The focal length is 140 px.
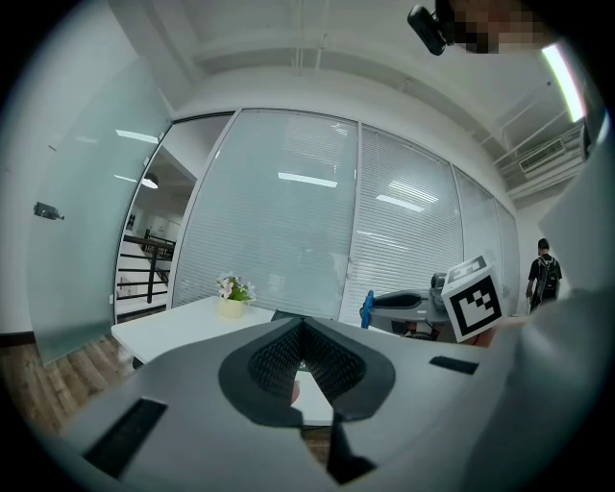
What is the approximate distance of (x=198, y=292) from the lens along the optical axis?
80.2 centimetres

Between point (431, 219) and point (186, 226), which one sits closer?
point (186, 226)

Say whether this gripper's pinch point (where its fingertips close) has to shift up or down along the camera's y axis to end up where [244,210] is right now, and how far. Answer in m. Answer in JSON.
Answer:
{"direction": "up", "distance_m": 0.284}

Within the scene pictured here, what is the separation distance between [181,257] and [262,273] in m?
0.612

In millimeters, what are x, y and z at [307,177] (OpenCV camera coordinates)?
(4, -478, 949)

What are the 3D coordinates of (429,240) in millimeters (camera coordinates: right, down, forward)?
(954, -41, 931)

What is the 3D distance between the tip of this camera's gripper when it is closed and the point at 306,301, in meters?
0.781

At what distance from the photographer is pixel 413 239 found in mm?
924

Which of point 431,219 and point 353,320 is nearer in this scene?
point 353,320

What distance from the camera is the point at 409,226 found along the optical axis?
3.075 feet

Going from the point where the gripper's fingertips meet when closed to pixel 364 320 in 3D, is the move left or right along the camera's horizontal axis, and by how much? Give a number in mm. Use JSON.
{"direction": "right", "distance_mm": 83}

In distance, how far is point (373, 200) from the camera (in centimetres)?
94.9

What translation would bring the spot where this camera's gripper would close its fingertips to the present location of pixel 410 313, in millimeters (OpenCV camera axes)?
(132, 38, 50)

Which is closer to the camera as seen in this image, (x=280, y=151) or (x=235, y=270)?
(x=235, y=270)

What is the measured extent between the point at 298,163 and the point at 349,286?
91.1 centimetres

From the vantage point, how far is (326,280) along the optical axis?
861 mm

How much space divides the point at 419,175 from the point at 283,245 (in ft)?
4.286

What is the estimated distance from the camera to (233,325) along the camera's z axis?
508mm

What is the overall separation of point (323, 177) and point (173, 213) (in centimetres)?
406.3

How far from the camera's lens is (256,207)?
2.957 feet

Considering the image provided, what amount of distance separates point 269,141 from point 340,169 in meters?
0.603

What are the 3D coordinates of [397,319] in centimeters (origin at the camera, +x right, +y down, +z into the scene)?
(12.2, 9.9, 16.4)

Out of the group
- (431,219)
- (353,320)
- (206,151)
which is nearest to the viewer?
(353,320)

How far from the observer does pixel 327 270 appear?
2.852 ft

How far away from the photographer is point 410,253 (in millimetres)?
909

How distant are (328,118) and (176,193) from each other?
4.123 m

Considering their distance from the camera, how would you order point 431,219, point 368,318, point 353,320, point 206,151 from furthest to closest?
point 206,151, point 431,219, point 353,320, point 368,318
